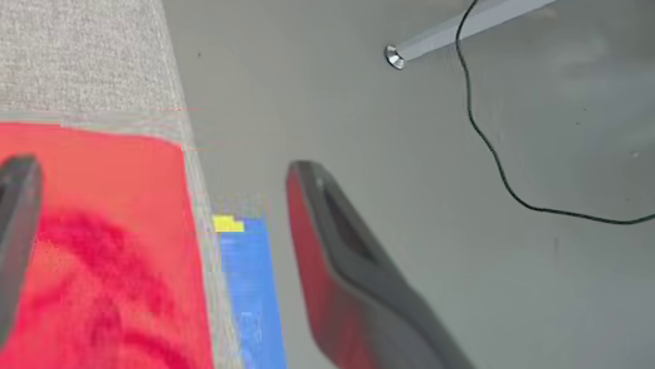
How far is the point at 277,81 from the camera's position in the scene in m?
0.885

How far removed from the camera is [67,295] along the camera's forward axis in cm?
18.1

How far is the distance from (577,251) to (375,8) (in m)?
0.524

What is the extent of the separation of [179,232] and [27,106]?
0.075 meters

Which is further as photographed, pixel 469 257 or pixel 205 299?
pixel 469 257

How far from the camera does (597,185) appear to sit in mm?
1313

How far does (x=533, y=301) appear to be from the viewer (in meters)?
1.054

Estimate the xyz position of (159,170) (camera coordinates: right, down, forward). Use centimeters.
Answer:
(-6.3, -0.4, 23.1)

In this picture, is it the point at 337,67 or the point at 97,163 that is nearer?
the point at 97,163

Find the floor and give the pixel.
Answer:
(405, 236)

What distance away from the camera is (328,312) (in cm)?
9.0

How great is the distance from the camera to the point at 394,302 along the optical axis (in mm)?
85

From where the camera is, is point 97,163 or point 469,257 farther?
point 469,257

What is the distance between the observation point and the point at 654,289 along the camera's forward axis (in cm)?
132.7

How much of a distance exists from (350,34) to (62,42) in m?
0.816

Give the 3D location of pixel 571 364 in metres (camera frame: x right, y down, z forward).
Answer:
(0.334, 0.253, 1.048)

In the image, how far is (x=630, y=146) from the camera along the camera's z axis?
145.1 centimetres

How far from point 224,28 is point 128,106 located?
642 mm
